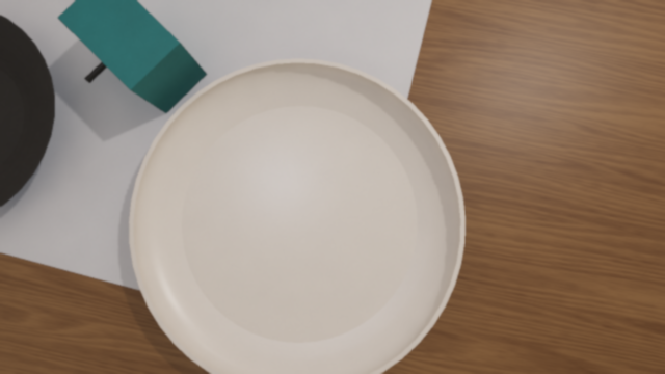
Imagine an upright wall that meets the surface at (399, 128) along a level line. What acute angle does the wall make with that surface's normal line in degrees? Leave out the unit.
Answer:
27
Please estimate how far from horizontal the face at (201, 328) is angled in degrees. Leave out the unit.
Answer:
29
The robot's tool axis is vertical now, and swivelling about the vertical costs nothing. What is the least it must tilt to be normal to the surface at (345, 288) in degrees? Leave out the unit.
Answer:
0
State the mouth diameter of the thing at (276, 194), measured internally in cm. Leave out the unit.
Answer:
26.4
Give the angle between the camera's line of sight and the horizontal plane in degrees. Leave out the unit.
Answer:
85
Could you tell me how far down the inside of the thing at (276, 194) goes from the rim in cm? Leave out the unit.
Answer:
2.4
